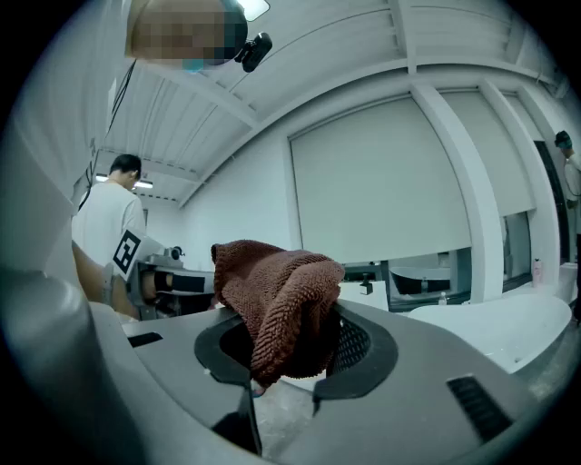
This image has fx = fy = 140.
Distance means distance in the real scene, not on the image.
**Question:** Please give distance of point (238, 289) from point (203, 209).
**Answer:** 3.28 m

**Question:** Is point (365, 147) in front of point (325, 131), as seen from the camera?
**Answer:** Yes

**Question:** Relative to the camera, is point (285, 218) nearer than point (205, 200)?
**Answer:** Yes

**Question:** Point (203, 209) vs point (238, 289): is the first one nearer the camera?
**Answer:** No

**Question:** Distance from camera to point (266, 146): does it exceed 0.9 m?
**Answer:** Yes

